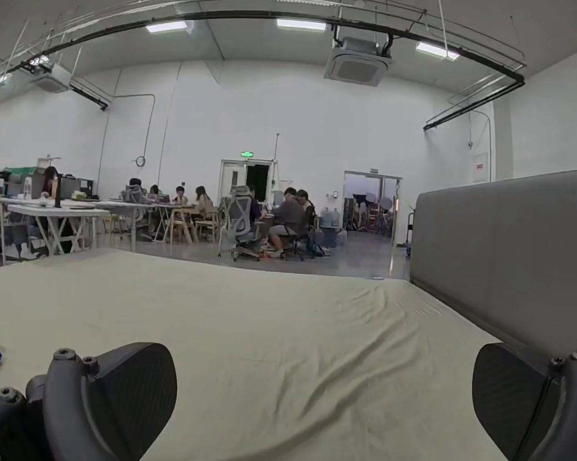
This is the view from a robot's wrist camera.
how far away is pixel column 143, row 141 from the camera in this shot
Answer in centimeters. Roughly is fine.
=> Pixel column 143, row 141 sits about 715 centimeters away.
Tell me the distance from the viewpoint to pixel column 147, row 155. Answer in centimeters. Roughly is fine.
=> The camera is 718 centimeters from pixel column 147, row 155.
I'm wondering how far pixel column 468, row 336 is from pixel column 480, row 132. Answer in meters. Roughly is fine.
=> Estimated: 8.43 meters.
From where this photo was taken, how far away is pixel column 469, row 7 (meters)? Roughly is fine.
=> It's roughly 3.01 meters from the lens.
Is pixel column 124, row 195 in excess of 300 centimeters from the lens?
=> Yes
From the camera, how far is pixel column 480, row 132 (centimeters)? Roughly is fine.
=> 627 centimeters or so.
